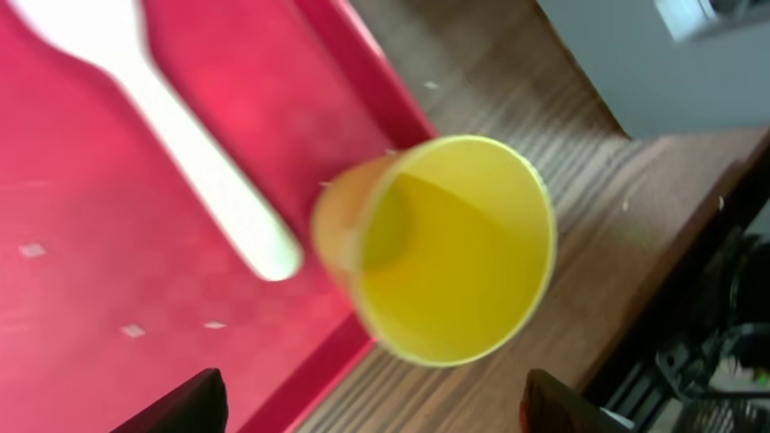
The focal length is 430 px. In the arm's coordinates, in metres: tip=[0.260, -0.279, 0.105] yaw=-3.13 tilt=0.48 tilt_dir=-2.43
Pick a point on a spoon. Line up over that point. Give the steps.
Spoon: pixel (94, 28)
Going straight down, the gripper lands at: (287, 278)
Error right in the image ≈ -0.067 m
Error up in the image ≈ 0.097 m
Image right, in the arm's axes = (cos(yaw), sin(yaw)) = (cos(-3.13), sin(-3.13)) = (-1.000, -0.012)
Image up, in the arm's axes = (-sin(yaw), cos(yaw)) = (0.012, -1.000)
Move = error right * image right + error up * image up = -0.067 * (-1.000, -0.012) + 0.097 * (0.012, -1.000) = (0.068, -0.096) m
New position = tip + move = (0.260, -0.279) + (0.068, -0.096) = (0.328, -0.375) m
Distance to move = sqrt(0.068^2 + (-0.096)^2) = 0.118 m
Lined up before the move (within 0.02 m)? 0.118 >= 0.02, so no
